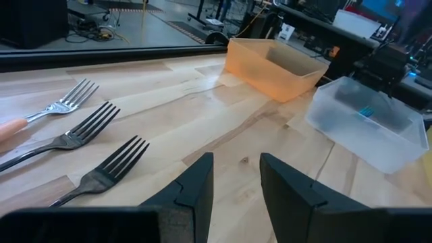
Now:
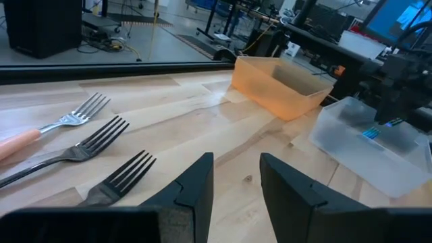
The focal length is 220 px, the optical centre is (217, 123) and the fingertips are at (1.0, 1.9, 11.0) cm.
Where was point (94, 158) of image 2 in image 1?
[85, 146]
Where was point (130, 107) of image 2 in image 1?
[121, 93]
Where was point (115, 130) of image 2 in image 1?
[105, 117]
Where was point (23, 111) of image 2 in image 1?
[7, 100]
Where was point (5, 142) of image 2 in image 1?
out of view
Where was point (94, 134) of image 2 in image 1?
[83, 122]
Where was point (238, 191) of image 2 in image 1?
[235, 173]
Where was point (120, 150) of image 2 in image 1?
[112, 136]
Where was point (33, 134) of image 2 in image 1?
[19, 123]
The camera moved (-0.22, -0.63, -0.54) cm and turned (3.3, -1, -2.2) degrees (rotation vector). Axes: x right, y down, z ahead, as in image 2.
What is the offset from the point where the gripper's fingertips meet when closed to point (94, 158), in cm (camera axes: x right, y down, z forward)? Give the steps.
In image 1: (85, 146)
Lens distortion: small
Without the rotation = (85, 146) rotated by (-3.3, 1, 2.2) degrees = (88, 154)
Shift in x = 88 - 94 = -6 px, too small to triangulate
Depth ~ 22.3 cm
Right of the camera ~ -12.7 cm
Down from the camera ~ 3.6 cm
Offset = (right, down, depth) - fingertips = (-12.7, 3.6, 22.3) - (1.0, 1.9, 11.0) = (-13.7, 1.7, 11.3) cm
Between the fingers? no
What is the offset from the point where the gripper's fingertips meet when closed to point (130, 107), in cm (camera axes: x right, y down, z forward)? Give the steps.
In image 1: (121, 93)
Lens distortion: small
Without the rotation = (121, 93) rotated by (-3.3, 1, 2.2) degrees = (127, 102)
Shift in y = 102 - 107 = -5 px, too small to triangulate
Depth ~ 31.8 cm
Right of the camera = (x - centre x) * depth / focal length = (130 - 217) * 31.8 / 220 = -12.6 cm
Down from the camera = (y - centre y) * depth / focal length = (107 - 123) * 31.8 / 220 = -2.3 cm
Offset = (right, down, depth) - fingertips = (-12.6, -2.3, 31.8) - (1.0, 1.9, 11.0) = (-13.6, -4.2, 20.8) cm
Between the fingers? no
